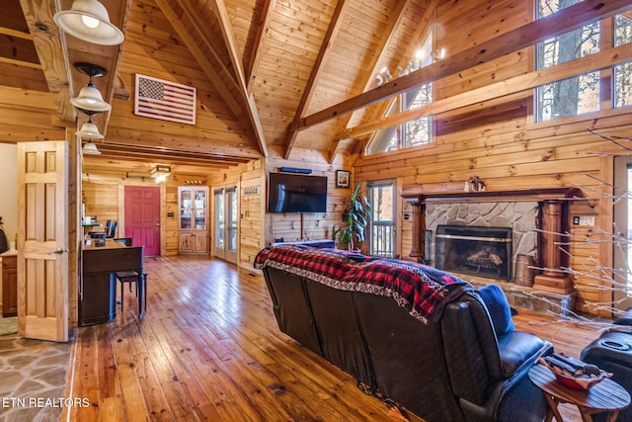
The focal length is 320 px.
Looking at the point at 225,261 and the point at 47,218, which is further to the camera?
the point at 225,261

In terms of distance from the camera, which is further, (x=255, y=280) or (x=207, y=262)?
(x=207, y=262)

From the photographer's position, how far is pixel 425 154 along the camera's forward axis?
5.95 m

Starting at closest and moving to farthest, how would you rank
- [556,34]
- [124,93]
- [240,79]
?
[556,34] → [124,93] → [240,79]

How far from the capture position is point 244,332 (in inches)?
141

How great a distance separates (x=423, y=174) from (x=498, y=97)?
1830 mm

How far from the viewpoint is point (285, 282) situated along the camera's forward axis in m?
3.03

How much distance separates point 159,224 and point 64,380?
7.00 m

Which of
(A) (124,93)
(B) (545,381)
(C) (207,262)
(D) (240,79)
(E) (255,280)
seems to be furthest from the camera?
(C) (207,262)

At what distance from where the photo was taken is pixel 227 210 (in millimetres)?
8438

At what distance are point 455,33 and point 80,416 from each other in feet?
22.6

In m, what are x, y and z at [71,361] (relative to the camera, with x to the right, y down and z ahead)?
(-2.23, 1.37, 2.96)

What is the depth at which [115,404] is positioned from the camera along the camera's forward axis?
2320 mm

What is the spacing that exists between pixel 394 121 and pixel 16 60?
15.7 ft

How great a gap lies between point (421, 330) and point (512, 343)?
2.16ft

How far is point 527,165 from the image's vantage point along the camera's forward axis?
467 centimetres

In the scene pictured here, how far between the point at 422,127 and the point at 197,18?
13.7 feet

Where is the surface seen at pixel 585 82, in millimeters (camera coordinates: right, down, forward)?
(3488, -1664, 4211)

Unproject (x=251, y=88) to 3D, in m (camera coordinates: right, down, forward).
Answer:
(-1.08, -2.04, 5.41)

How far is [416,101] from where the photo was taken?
6180 mm

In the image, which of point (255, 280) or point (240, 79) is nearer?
point (240, 79)

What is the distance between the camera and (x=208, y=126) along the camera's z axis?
233 inches

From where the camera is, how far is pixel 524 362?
1.94m
